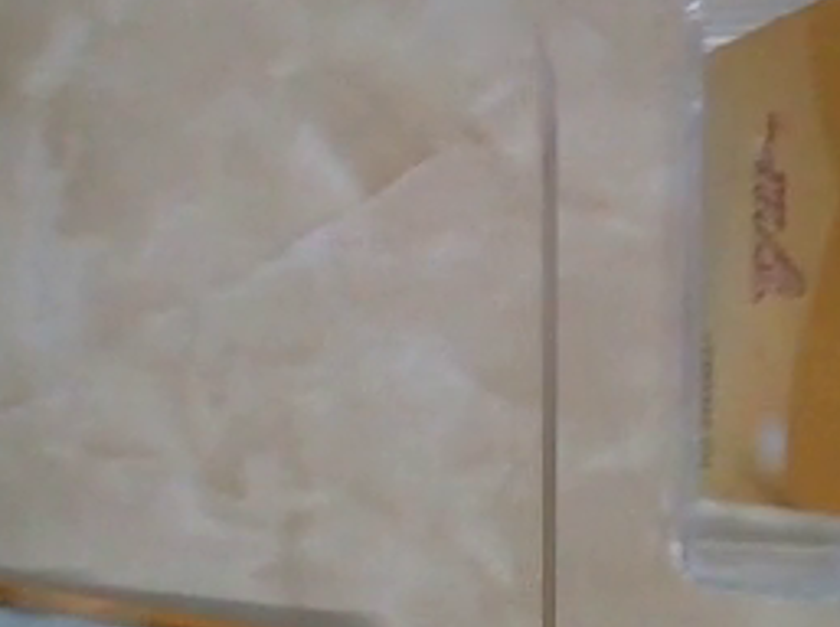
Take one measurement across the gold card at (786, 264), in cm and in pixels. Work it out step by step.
Real size ≈ 8.3 cm
Opposite edges: (786, 17), (786, 507)
Size in pixels = 507 − 17 = 490 px
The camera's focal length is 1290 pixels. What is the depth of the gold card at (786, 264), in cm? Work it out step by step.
Depth = focal length × real size / size in pixels = 1290 × 8.3 / 490 = 21.9 cm
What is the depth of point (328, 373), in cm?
28.9
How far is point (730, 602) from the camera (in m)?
0.246
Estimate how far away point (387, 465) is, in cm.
28.0
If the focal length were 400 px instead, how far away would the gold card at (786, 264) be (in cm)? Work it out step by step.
Depth = focal length × real size / size in pixels = 400 × 8.3 / 490 = 6.8 cm
